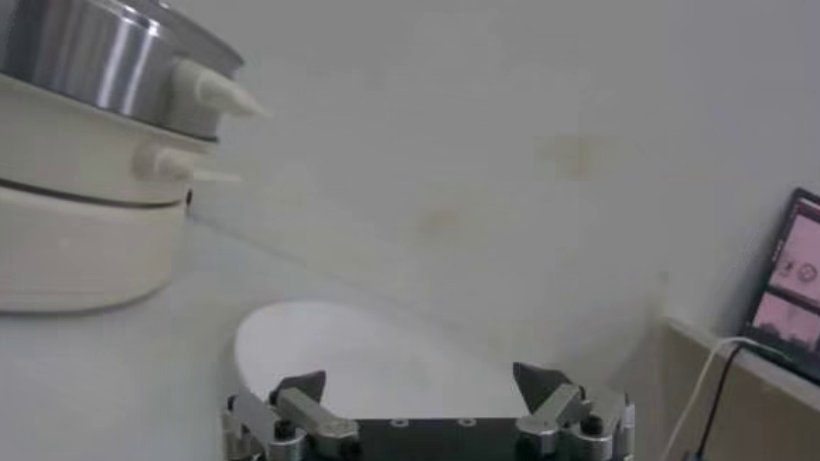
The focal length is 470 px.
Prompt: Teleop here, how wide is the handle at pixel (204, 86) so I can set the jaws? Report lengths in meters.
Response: Around 0.025m across.

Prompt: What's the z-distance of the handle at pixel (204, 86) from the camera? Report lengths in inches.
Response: Roughly 12.4in.

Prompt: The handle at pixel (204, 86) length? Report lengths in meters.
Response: Probably 0.073m.

